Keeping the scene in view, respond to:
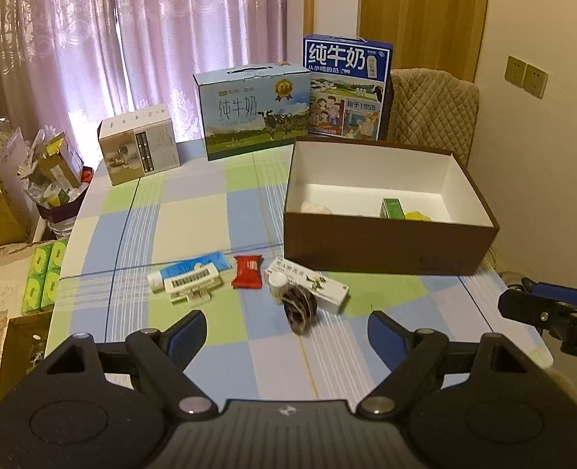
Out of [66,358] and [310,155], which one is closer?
[66,358]

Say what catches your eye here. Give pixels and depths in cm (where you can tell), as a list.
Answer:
- long white carton [312, 284]
- red sachet [248, 271]: 48.4 cm
- brown box [384, 245]: 45.4 cm
- checked desk [196, 207]: 62.3 cm
- blue-and-white tube [176, 270]: 48.2 cm

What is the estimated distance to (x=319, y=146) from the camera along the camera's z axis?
613mm

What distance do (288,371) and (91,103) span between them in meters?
1.655

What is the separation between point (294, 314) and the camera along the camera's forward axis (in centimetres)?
40.8

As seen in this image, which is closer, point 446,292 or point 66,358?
point 66,358

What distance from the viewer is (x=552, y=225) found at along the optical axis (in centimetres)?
72.2

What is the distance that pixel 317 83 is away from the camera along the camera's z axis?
75.6 centimetres

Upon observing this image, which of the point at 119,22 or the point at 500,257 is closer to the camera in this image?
the point at 500,257

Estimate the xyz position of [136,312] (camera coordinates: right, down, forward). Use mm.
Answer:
(-238, 120, 439)

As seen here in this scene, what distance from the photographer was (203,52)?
4.543 feet

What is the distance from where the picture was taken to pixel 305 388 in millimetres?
361

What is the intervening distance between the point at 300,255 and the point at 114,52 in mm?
1462

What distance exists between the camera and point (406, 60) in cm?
81.4

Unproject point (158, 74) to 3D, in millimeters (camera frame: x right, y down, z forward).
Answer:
(-669, -829, 1366)

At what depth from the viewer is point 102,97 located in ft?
4.339

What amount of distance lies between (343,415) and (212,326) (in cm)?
40.2

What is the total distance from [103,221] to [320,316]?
19.20 inches
